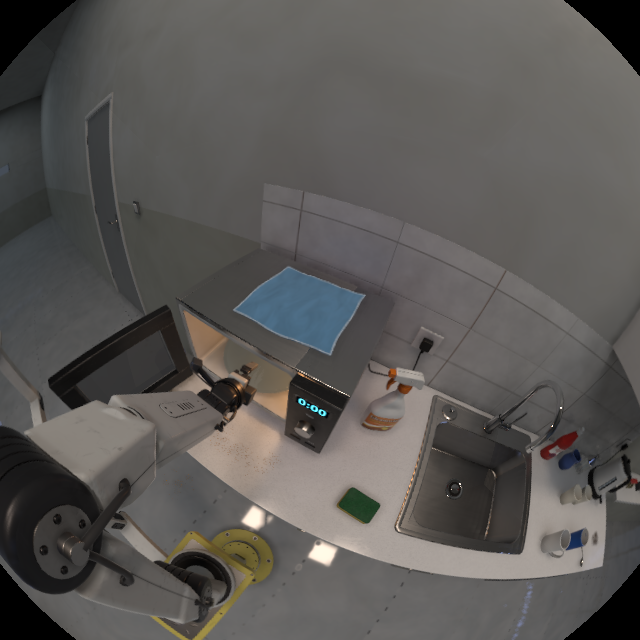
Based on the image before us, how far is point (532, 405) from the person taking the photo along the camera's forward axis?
62.3 cm

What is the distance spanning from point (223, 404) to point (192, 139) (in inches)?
38.20

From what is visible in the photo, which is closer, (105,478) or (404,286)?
(105,478)

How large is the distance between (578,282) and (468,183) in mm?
410

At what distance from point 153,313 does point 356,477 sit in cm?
67.1

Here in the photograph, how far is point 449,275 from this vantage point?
578 mm

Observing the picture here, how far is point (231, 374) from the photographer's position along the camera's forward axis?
1.510ft

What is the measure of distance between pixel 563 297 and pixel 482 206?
348 millimetres

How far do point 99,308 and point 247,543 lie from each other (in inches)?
107.21

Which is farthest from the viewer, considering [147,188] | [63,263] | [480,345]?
[63,263]

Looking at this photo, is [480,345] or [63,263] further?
[63,263]

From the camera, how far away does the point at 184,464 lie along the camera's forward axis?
117.0 cm

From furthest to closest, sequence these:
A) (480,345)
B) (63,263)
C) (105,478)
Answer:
(63,263) → (480,345) → (105,478)

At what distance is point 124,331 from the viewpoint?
433 mm

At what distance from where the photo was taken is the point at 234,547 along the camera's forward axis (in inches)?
31.58

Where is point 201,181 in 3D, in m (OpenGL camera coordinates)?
(-0.473, 0.553, -0.777)

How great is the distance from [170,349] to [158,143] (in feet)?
3.288

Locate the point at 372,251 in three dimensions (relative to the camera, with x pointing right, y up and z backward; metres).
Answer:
(0.147, 0.192, -0.651)

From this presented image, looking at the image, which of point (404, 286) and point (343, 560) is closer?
point (404, 286)

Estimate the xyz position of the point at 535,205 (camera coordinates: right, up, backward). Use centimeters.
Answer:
(50.7, 26.9, -36.3)

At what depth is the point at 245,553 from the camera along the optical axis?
0.789 metres

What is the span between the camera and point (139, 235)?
124.2cm

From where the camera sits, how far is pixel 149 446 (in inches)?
5.12
